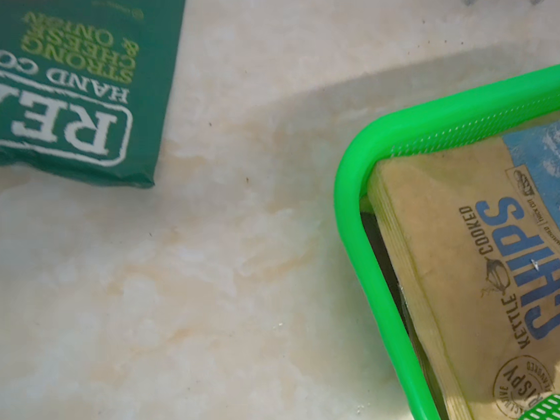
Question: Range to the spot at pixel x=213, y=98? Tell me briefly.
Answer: Close to 32.6 centimetres.

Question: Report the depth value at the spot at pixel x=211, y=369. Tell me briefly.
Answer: 27.1 centimetres, roughly.

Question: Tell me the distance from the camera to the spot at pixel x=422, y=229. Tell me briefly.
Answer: 22.2 centimetres, roughly.

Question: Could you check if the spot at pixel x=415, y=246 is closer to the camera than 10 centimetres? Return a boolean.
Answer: False

